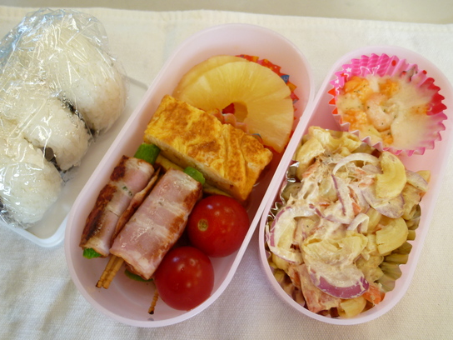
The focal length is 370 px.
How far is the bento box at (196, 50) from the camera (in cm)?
20.9
